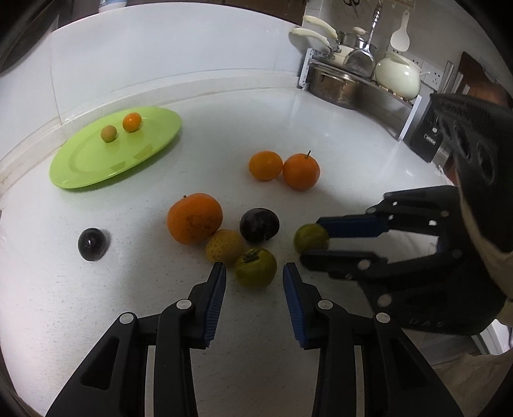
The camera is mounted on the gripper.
distance the small round tan-brown fruit near (109, 133) to the small tan round fruit near (225, 245):
25.7 cm
farther item, the small tan round fruit near (225, 245) vs the small round tan-brown fruit near (109, 133):
The small round tan-brown fruit
the orange near (195, 217) est. width:
4.1 cm
deeper object, the lime green plate vs the orange near (195, 217):
The lime green plate
